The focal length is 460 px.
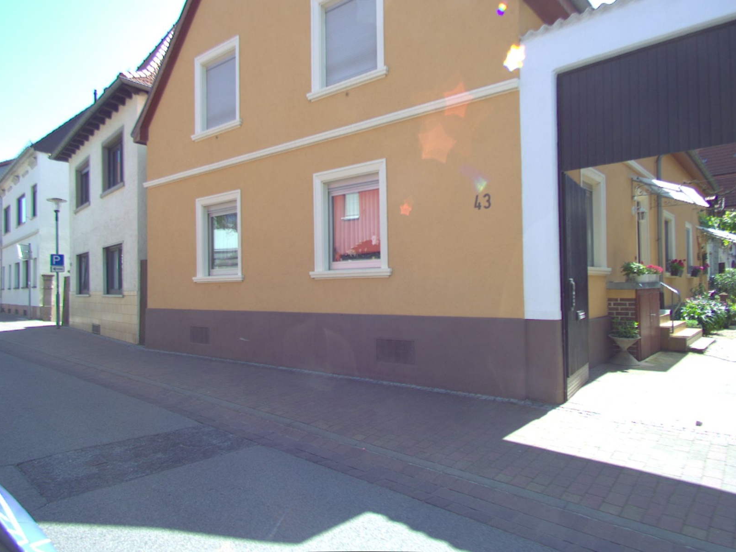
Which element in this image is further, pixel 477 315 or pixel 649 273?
pixel 649 273

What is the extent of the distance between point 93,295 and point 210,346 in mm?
7883

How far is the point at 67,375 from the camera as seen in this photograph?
41.6ft

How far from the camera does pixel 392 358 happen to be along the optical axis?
6.87 metres

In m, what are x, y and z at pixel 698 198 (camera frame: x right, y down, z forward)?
(11.01, -2.51, 15.30)

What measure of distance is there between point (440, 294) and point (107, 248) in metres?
11.6

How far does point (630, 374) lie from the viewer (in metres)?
7.71

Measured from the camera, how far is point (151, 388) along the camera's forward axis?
10.4 meters

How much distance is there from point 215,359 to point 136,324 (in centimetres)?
378

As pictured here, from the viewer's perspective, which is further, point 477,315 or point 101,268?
point 101,268

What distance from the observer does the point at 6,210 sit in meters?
29.8

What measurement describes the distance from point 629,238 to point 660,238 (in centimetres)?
274

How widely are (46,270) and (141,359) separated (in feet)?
51.1

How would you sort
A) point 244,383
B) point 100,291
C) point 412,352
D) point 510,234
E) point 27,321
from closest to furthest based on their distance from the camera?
point 510,234
point 412,352
point 244,383
point 100,291
point 27,321

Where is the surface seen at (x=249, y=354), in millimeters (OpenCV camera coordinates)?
(-2264, 1465, 8778)

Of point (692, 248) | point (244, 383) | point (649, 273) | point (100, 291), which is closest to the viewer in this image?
point (244, 383)

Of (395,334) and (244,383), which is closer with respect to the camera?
(395,334)

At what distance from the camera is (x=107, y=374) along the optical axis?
12.5m

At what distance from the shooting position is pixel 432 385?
6442mm

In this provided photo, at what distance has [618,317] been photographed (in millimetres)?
8196

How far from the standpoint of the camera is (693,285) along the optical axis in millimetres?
15715

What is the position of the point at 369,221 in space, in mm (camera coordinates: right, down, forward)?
(28, -856, 7483)

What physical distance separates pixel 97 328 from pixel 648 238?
15.7m
